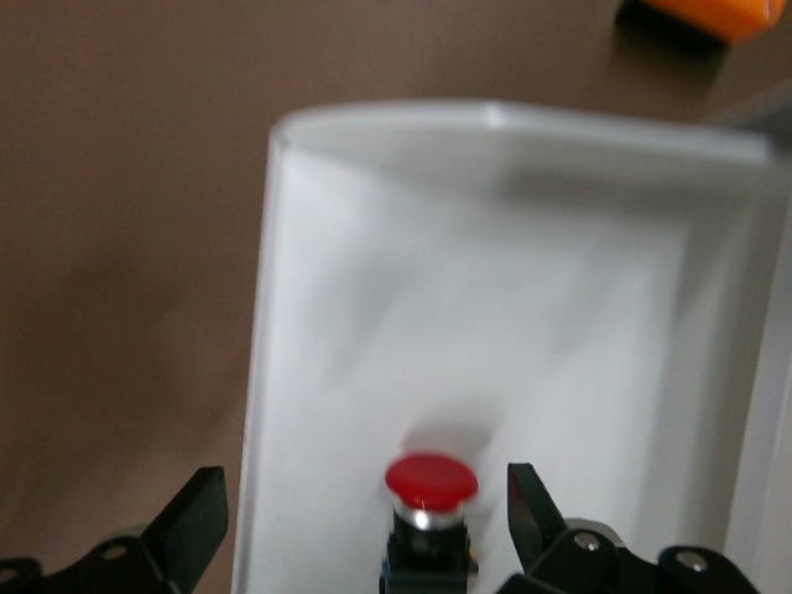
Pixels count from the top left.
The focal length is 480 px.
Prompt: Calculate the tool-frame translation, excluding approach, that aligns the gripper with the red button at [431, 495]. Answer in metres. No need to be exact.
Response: 0.03 m to the right / 0.05 m down

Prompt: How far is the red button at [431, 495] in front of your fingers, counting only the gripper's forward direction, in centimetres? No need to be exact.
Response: 7 cm

